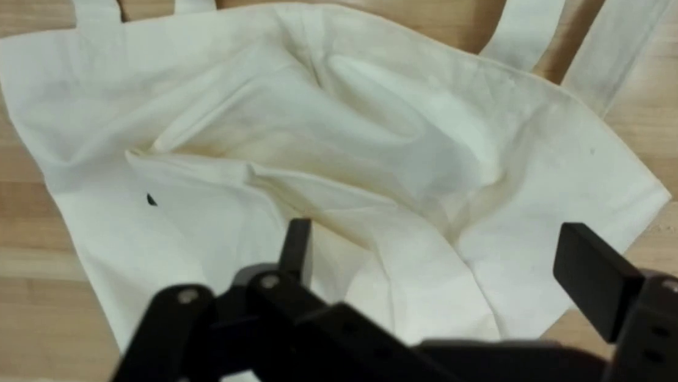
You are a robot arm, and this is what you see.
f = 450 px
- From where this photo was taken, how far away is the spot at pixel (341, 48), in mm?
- Depth: 226 mm.
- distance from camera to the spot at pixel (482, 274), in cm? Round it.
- Estimated at 26 cm.
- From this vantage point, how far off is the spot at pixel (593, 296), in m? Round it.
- That's 0.13 m.
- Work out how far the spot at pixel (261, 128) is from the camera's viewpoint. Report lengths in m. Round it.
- About 0.25 m from the camera.
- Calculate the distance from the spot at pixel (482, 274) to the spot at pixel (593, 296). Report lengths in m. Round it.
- roughly 0.13 m
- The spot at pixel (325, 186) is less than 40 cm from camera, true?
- yes
